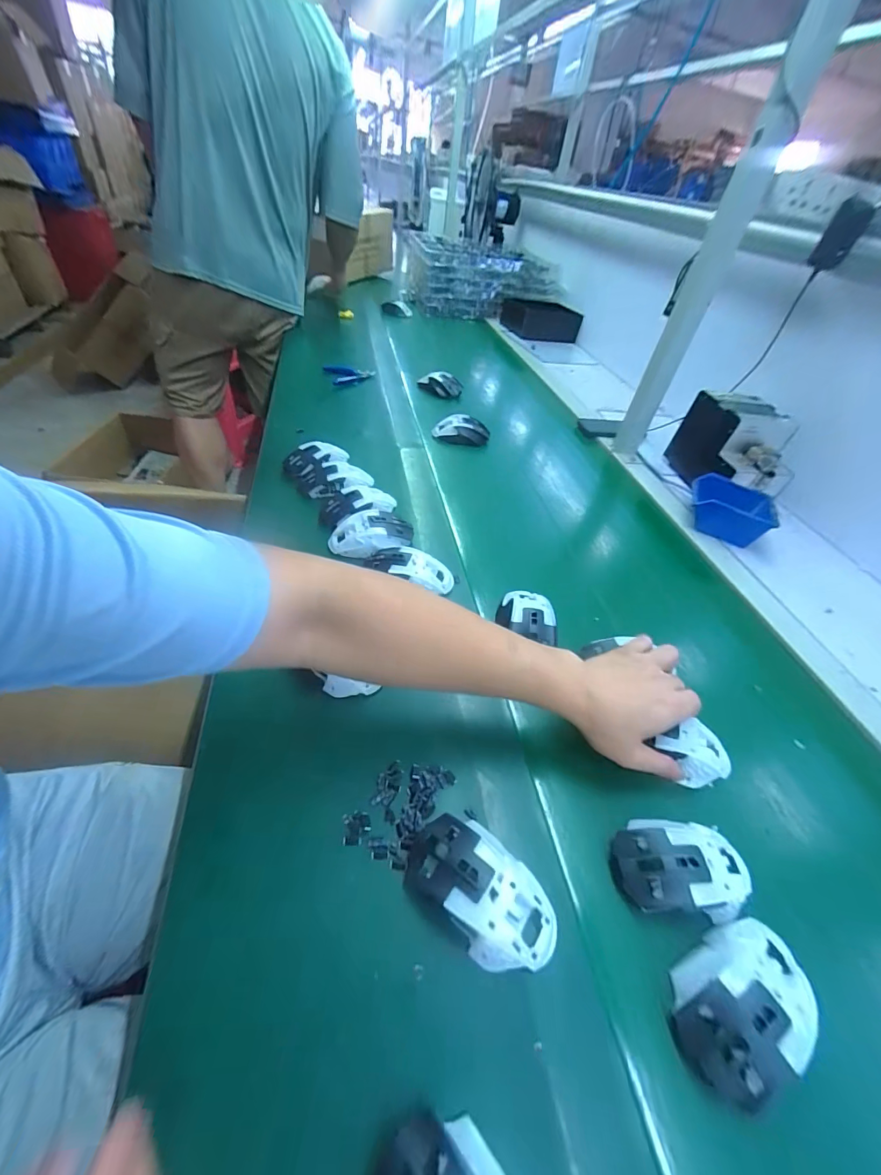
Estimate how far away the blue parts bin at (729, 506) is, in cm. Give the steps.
Endpoints: (691, 490), (778, 525)
Real span ≈ 15.8 cm
Apparent span = √((778 − 691)² + (525 − 490)²) = 94 px
Focal length ≈ 410 px
Depth = focal length × real span ÷ apparent span = 410 × 15.8 ÷ 94 = 68.9 cm
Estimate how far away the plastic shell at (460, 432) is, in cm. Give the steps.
Endpoints: (432, 429), (489, 437)
Real span ≈ 11.7 cm
Apparent span = √((489 − 432)² + (437 − 429)²) = 58 px
Depth = focal length × real span ÷ apparent span = 410 × 11.7 ÷ 58 = 82.7 cm
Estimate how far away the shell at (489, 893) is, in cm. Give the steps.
Endpoints: (420, 831), (547, 965)
Real span ≈ 13.8 cm
Apparent span = √((547 − 420)² + (965 − 831)²) = 185 px
Depth = focal length × real span ÷ apparent span = 410 × 13.8 ÷ 185 = 30.6 cm
